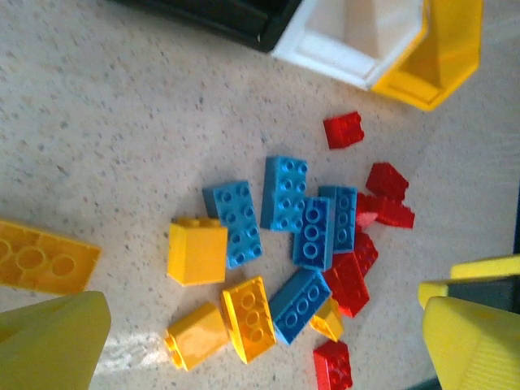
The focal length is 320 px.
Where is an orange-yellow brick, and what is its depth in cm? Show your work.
Pixel: (199, 335)
Edge pixels: (184, 318), (209, 356)
Apparent size = sqrt((209 - 184)^2 + (356 - 318)^2) = 45 px
Physical size ≈ 3.5 cm
Depth = focal length * physical size / apparent size = 320 * 3.5 / 45 = 24.9 cm
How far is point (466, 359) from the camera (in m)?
0.074
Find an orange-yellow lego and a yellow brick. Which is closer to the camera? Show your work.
Orange-yellow lego: at (44, 262), depth ≈ 17.2 cm
Yellow brick: at (244, 301), depth ≈ 24.9 cm
Depths: 17.2 < 24.9
Answer: orange-yellow lego
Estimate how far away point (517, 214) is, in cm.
65.0
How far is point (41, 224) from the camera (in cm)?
18.8
